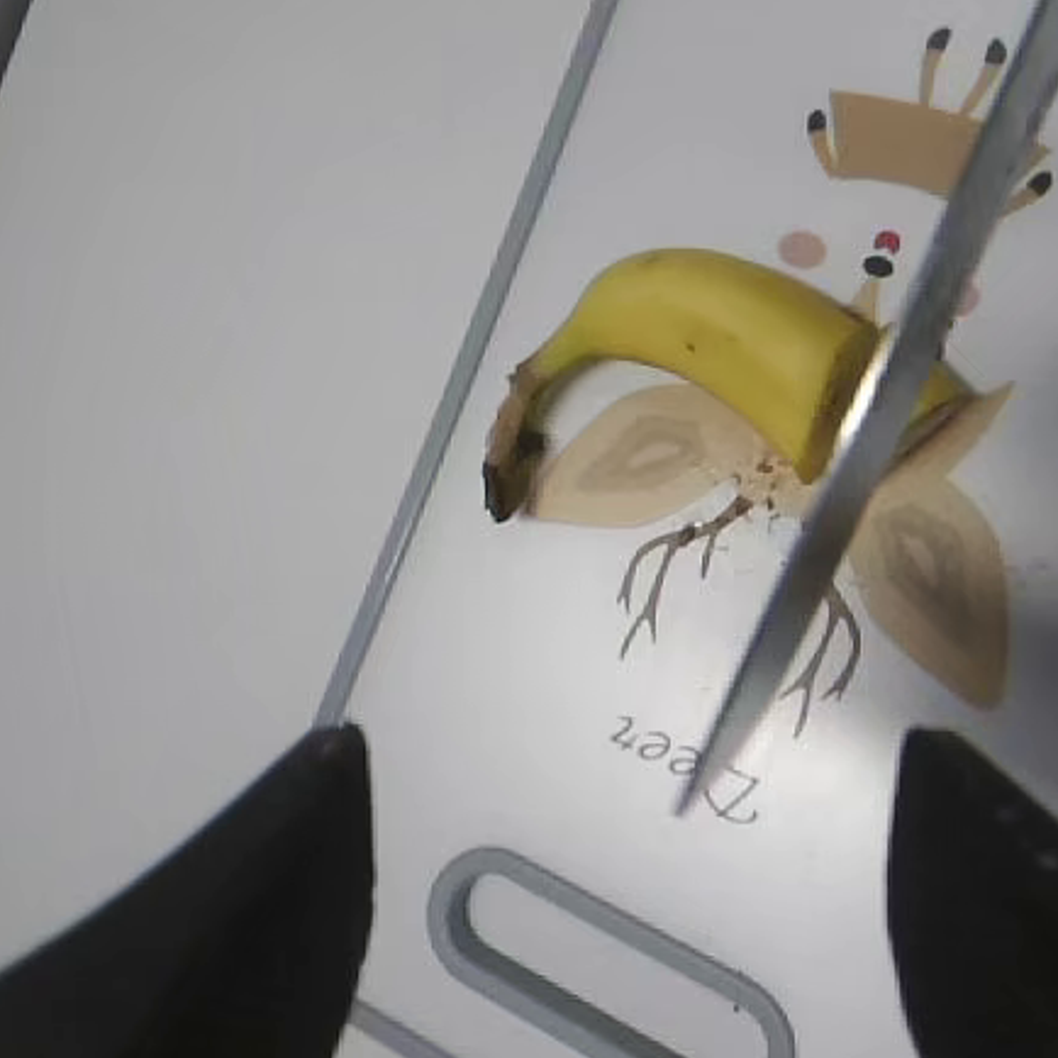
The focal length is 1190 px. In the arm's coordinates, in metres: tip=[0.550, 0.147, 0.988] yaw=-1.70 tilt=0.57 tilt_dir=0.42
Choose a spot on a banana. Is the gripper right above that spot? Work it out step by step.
Banana: pixel (713, 318)
Going straight down, the gripper lands at: (870, 716)
Gap right in the image ≈ -0.034 m
Gap up in the image ≈ 0.102 m
Image right, in the arm's axes = (cos(yaw), sin(yaw)) = (cos(-1.70), sin(-1.70)) = (-0.129, -0.992)
Image up, in the arm's axes = (-sin(yaw), cos(yaw)) = (0.992, -0.129)
Move = gap right × image right + gap up × image up = -0.034 × (-0.129, -0.992) + 0.102 × (0.992, -0.129) = (0.106, 0.021) m
New position = tip + move = (0.550, 0.147) + (0.106, 0.021) = (0.656, 0.168) m
Distance to move = √(0.106² + 0.021²) = 0.108 m
Lined up (within 0.02 m)? 0.108 ≥ 0.02, so no
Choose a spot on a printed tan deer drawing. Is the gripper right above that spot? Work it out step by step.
Printed tan deer drawing: pixel (925, 559)
Going straight down, the gripper lands at: (870, 716)
Gap right in the image ≈ 0.015 m
Gap up in the image ≈ 0.041 m
Image right, in the arm's axes = (cos(yaw), sin(yaw)) = (cos(-1.70), sin(-1.70)) = (-0.129, -0.992)
Image up, in the arm's axes = (-sin(yaw), cos(yaw)) = (0.992, -0.129)
Move = gap right × image right + gap up × image up = 0.015 × (-0.129, -0.992) + 0.041 × (0.992, -0.129) = (0.039, -0.020) m
New position = tip + move = (0.550, 0.147) + (0.039, -0.020) = (0.589, 0.127) m
Distance to move = √(0.039² + (-0.020)²) = 0.044 m
Lined up (within 0.02 m)? 0.044 ≥ 0.02, so no
